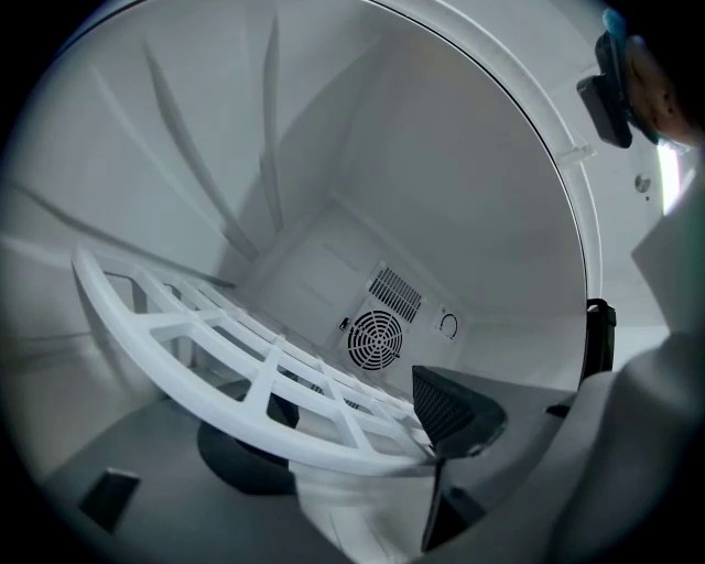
Operator: How far away does the point at (x=451, y=367) sit from the point where this was shot?
A: 0.255 metres B: 0.450 metres
Robot: A: 0.255 metres
Operator: How far away does the point at (x=473, y=311) sit from the point where this was shot?
A: 0.398 metres B: 0.259 metres C: 0.109 metres D: 0.168 metres
Robot: B: 0.259 metres
Operator: How far away does the point at (x=440, y=315) sit from the point where this was shot?
A: 0.261 metres B: 0.449 metres
Robot: A: 0.261 metres
Operator: How far away does the point at (x=280, y=251) sit from the point where this was shot?
A: 0.183 metres B: 0.278 metres
Robot: A: 0.183 metres
